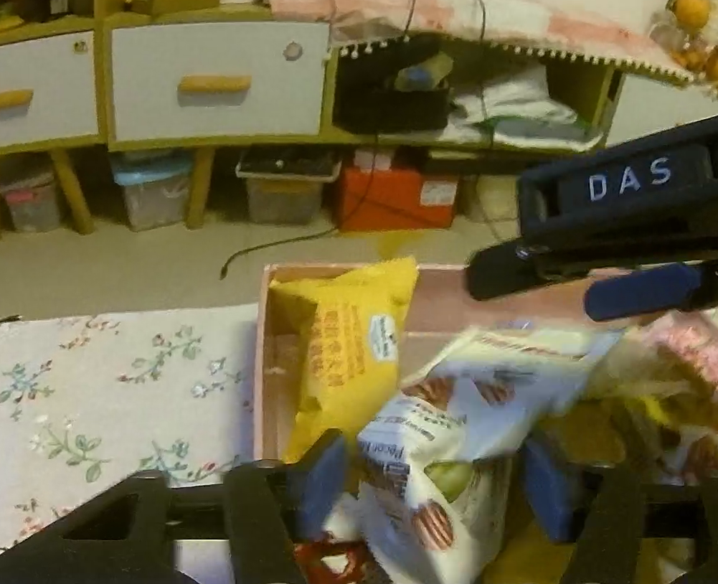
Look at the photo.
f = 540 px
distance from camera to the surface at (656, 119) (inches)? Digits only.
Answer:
37.0
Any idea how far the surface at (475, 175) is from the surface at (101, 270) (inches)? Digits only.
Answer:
28.6
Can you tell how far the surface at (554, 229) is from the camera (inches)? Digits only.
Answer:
4.6
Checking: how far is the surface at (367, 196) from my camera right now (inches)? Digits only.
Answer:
39.2
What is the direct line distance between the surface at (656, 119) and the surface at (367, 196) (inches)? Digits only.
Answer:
24.3
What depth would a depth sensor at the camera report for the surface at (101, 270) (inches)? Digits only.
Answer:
34.4
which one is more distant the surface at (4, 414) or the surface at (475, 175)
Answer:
surface at (475, 175)
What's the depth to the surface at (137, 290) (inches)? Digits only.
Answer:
33.0
